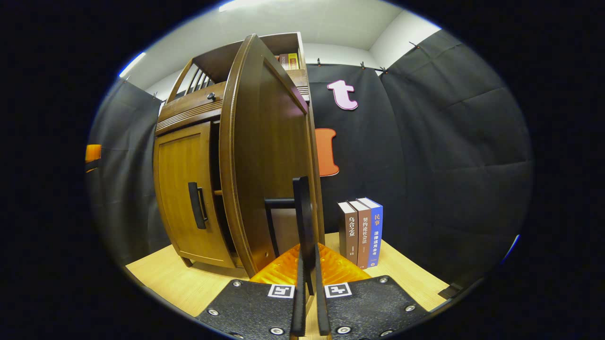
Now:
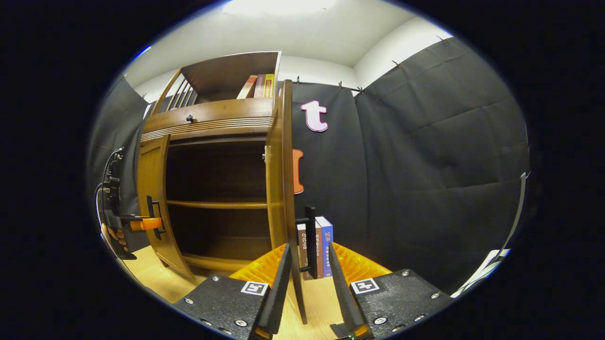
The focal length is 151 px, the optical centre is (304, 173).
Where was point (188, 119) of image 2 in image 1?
[209, 98]
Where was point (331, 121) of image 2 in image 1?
[360, 99]
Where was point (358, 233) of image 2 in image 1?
[395, 217]
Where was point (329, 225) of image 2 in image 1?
[378, 206]
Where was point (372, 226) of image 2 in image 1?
[409, 209]
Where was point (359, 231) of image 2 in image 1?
[397, 215]
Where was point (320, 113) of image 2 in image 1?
[348, 92]
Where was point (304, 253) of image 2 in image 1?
[350, 241]
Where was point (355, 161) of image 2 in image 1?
[389, 139]
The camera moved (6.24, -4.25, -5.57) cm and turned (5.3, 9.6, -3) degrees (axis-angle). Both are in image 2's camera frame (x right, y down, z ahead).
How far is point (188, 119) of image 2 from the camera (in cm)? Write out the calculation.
Match in image 1: (209, 98)
Lens distortion: too large to triangulate
Depth ≈ 36.4 cm
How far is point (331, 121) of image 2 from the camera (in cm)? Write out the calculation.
Match in image 1: (360, 99)
Lens distortion: too large to triangulate
Depth ≈ 105.6 cm
